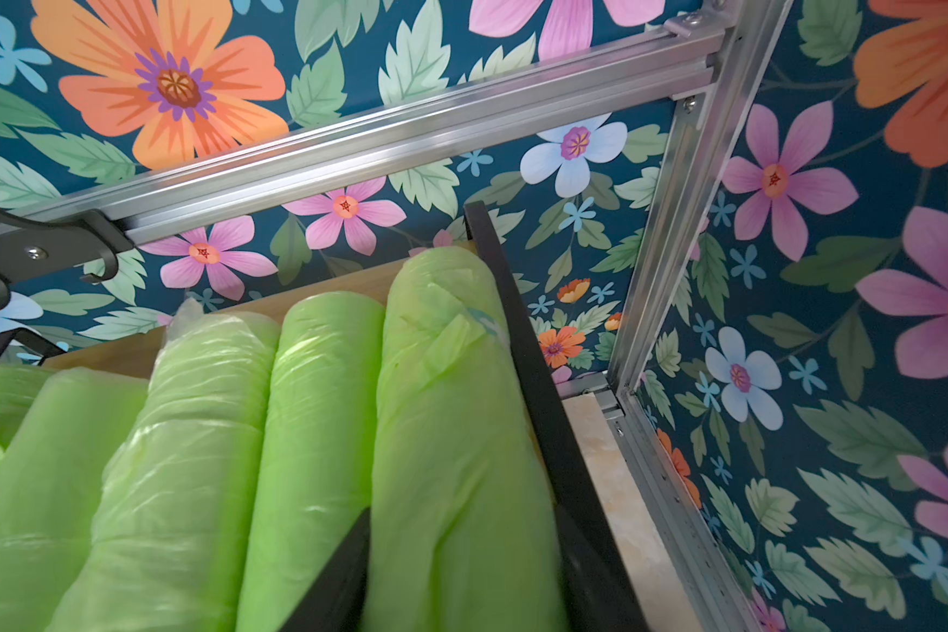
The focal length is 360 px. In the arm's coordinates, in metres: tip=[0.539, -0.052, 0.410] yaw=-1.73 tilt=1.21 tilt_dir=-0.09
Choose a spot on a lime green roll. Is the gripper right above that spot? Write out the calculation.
Lime green roll: pixel (18, 556)
Spot straight below the gripper: (471, 527)
Gap right in the image ≈ -0.138 m
Gap up in the image ≈ -0.003 m
Image right, in the arm's axes = (cos(yaw), sin(yaw)) = (cos(-1.73), sin(-1.73)) = (-0.159, -0.987)
Image up, in the arm's axes = (-sin(yaw), cos(yaw)) = (0.987, -0.159)
Move = gap right × image right + gap up × image up = -0.138 × (-0.159, -0.987) + (-0.003) × (0.987, -0.159) = (0.019, 0.137) m
New position = tip + move = (0.539, -0.052) + (0.019, 0.137) = (0.558, 0.085) m
Distance to move = √(0.019² + 0.137²) = 0.138 m
Lined up (within 0.02 m)? 0.138 ≥ 0.02, so no
